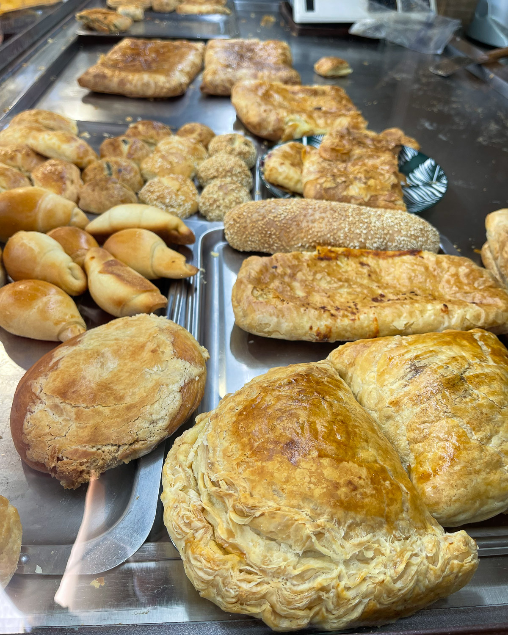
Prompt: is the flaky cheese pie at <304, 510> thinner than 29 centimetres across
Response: yes

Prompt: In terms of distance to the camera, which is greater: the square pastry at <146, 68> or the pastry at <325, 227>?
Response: the square pastry

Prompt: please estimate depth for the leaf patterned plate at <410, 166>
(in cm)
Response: roughly 60.2 centimetres

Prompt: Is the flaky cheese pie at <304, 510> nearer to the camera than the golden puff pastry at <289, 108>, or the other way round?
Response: the flaky cheese pie

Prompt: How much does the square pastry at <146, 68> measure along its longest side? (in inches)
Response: roughly 6.9 inches

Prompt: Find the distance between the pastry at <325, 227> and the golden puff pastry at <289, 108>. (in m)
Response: roughly 0.253 metres

